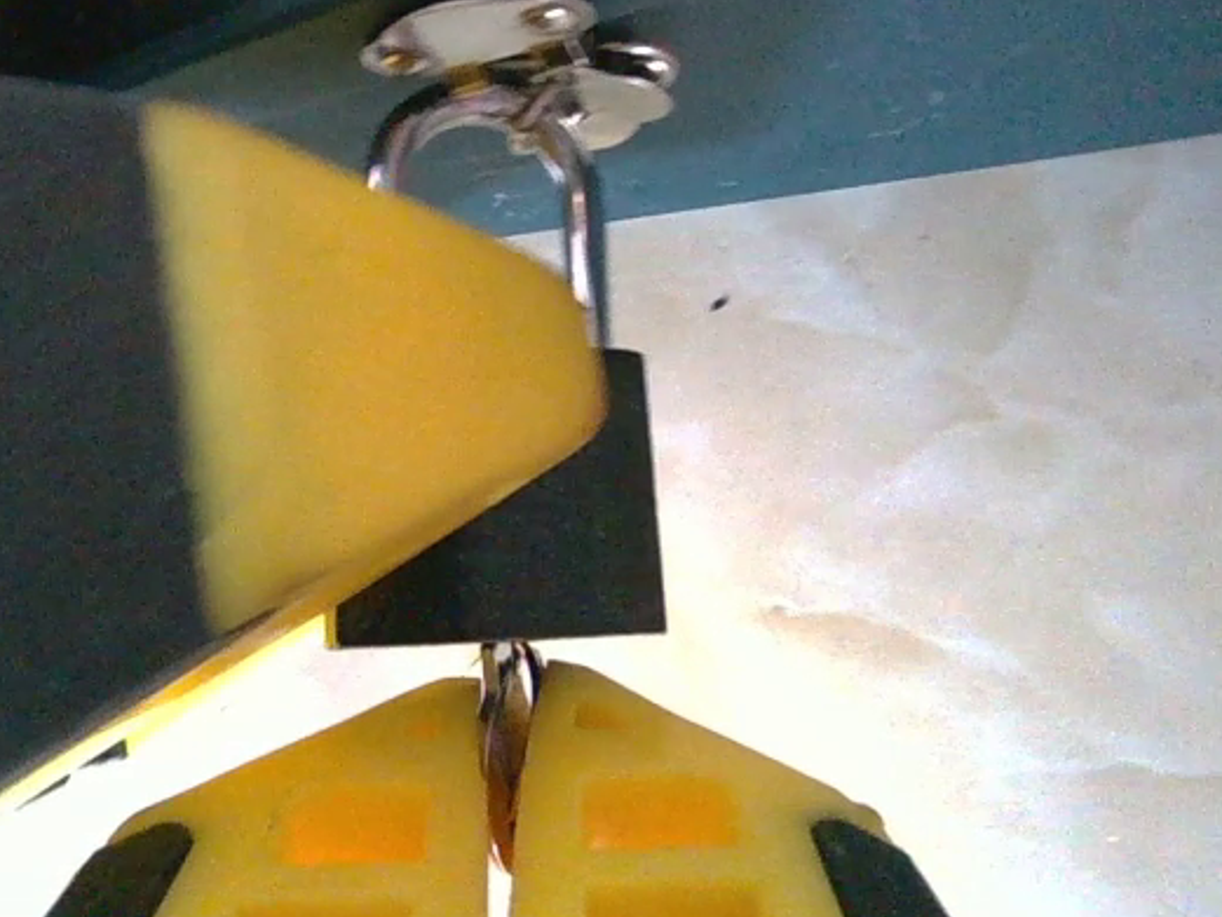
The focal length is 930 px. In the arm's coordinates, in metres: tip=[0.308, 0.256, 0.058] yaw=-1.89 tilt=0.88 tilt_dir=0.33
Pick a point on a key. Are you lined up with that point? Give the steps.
Key: at (498, 693)
Where the gripper would land if it went straight down: (681, 680)
Offset right in the image: about 0.007 m (measured in the arm's xy plane; from this camera angle, the point appears left of the landing spot)
Offset up in the image: about 0.004 m
Image right, in the arm's axes = (cos(yaw), sin(yaw)) = (cos(-1.89), sin(-1.89)) = (-0.314, -0.949)
Image up, in the arm's axes = (-sin(yaw), cos(yaw)) = (0.949, -0.314)
Move = offset right * image right + offset up * image up = 0.007 * (-0.314, -0.949) + 0.004 * (0.949, -0.314) = (0.002, -0.008) m
Goal = tip + move = (0.308, 0.256) + (0.002, -0.008) = (0.310, 0.248) m
Length of the move = sqrt(0.002^2 + (-0.008)^2) = 0.008 m
Lined up (within 0.02 m)? 0.008 < 0.02, so yes
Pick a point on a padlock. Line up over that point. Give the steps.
Padlock: at (542, 519)
Where the gripper would land if it went straight down: (681, 680)
Offset right in the image: about 0.016 m (measured in the arm's xy plane; from this camera angle, the point appears left of the landing spot)
Offset up in the image: about 0.020 m
Image right, in the arm's axes = (cos(yaw), sin(yaw)) = (cos(-1.89), sin(-1.89)) = (-0.314, -0.949)
Image up, in the arm's axes = (-sin(yaw), cos(yaw)) = (0.949, -0.314)
Move = offset right * image right + offset up * image up = 0.016 * (-0.314, -0.949) + 0.020 * (0.949, -0.314) = (0.014, -0.021) m
Goal = tip + move = (0.308, 0.256) + (0.014, -0.021) = (0.322, 0.235) m
Length of the move = sqrt(0.014^2 + (-0.021)^2) = 0.025 m
Lined up before the move (within 0.02 m)? 0.025 >= 0.02, so no
